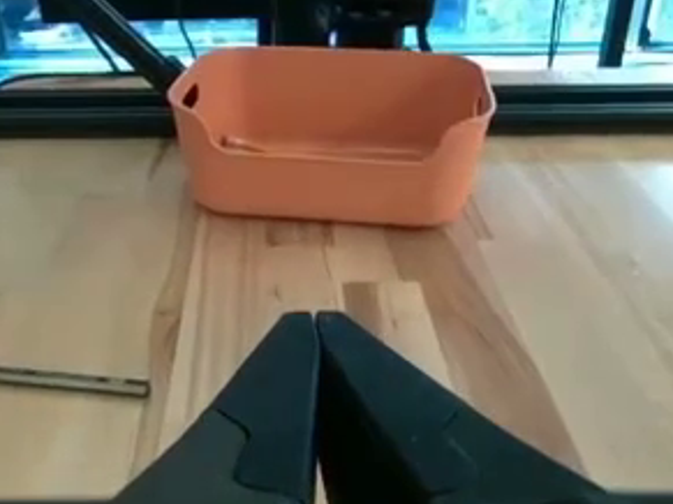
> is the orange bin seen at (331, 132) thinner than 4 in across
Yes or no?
No
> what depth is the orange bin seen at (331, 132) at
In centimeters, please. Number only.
59.4
